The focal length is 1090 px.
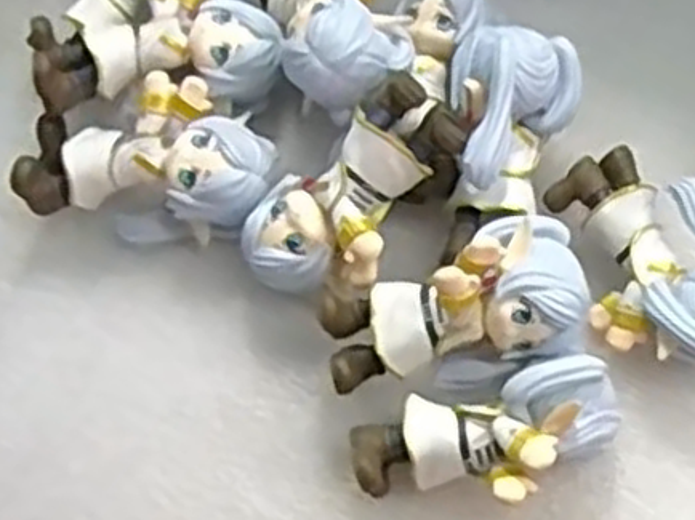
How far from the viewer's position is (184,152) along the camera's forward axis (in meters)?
0.286

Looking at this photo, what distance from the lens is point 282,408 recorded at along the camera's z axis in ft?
0.943

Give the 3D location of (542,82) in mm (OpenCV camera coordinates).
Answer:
(49, -45, 271)

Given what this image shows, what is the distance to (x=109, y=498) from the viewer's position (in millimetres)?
285

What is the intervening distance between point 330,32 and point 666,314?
0.107 m

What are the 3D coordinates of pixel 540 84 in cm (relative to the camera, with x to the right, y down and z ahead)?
(4.9, -4.5, 27.0)

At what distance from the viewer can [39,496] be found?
28.9 cm

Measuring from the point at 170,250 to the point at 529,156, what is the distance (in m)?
0.100

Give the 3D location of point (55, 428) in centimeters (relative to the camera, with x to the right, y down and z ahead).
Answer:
(-7.2, 4.2, 29.5)

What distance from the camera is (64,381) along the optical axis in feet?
0.984

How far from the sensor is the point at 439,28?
11.37 inches

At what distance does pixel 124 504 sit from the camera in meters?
0.283

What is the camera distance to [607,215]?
269 millimetres

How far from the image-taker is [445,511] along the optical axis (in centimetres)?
27.2
